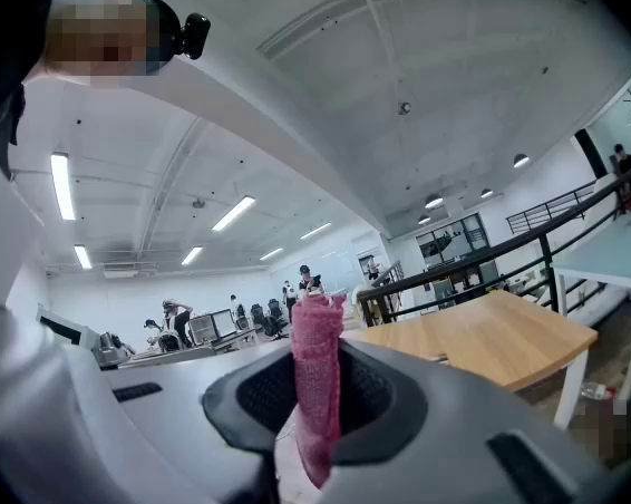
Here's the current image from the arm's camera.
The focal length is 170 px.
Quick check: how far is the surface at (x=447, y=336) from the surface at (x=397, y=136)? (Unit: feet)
11.9ft
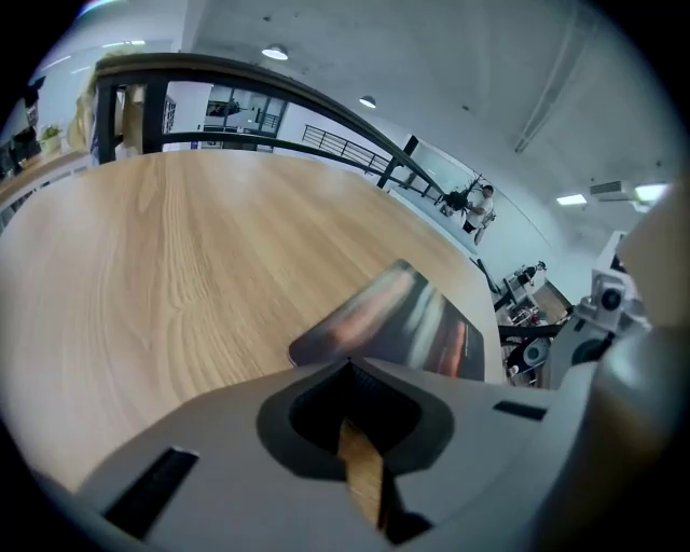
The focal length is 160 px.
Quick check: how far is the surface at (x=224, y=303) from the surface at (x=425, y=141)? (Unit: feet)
19.5ft
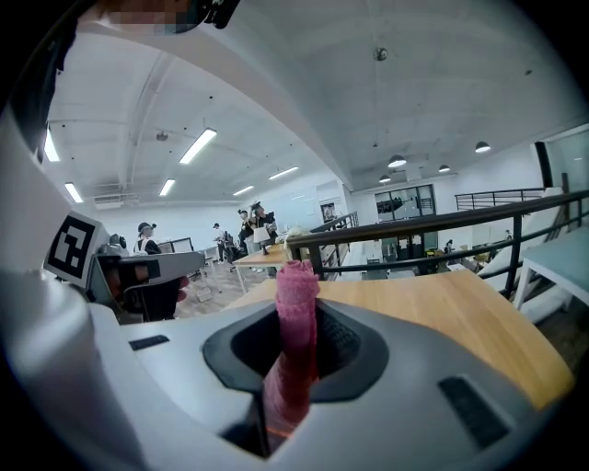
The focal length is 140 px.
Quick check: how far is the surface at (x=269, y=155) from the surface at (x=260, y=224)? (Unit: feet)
10.5ft
